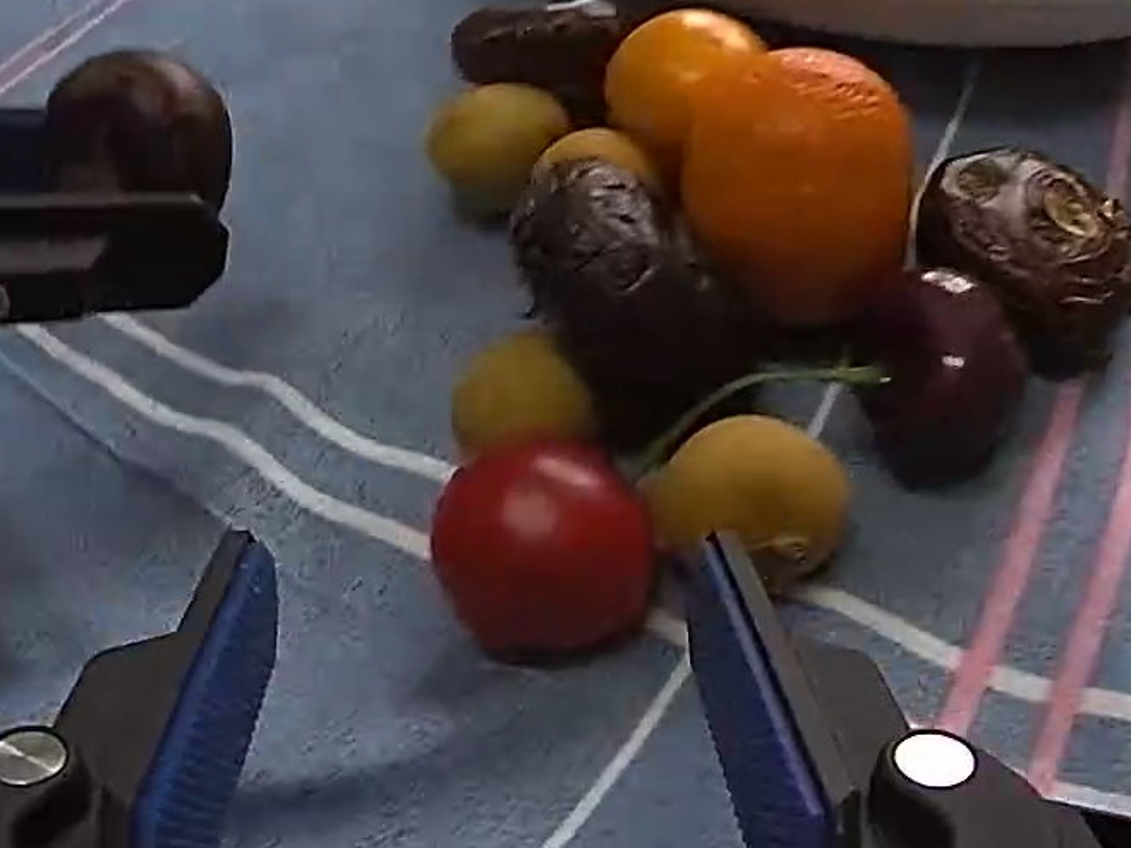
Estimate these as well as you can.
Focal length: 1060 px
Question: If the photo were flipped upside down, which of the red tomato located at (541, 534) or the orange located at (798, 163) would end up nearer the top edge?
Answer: the red tomato

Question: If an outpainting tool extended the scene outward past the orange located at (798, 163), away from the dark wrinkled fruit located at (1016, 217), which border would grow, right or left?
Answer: left

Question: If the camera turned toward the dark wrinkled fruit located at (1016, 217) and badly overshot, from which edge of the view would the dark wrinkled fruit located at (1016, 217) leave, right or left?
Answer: left

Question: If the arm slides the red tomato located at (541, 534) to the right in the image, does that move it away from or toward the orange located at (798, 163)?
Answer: toward

